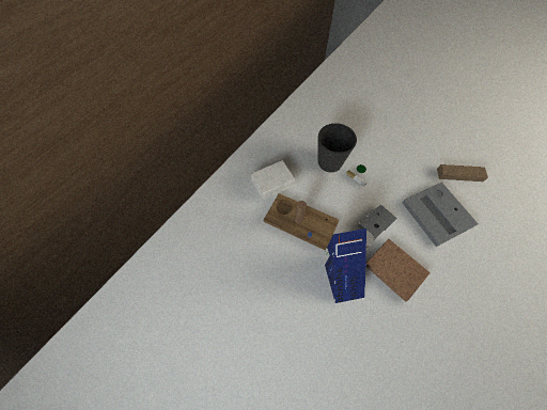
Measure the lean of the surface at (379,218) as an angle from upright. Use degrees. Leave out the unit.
89
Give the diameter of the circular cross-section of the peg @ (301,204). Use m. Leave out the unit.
0.016
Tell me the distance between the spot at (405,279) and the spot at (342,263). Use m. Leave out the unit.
0.127
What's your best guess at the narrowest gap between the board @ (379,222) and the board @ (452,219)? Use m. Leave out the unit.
0.036
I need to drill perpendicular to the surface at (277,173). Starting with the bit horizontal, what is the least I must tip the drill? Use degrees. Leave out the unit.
90
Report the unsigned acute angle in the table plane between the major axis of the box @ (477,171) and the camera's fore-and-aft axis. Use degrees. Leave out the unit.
87
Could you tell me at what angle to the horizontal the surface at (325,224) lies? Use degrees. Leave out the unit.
1
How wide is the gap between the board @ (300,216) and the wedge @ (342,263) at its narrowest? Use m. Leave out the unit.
0.009
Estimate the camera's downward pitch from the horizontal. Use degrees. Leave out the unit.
63
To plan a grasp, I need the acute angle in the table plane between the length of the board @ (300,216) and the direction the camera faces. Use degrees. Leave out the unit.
64
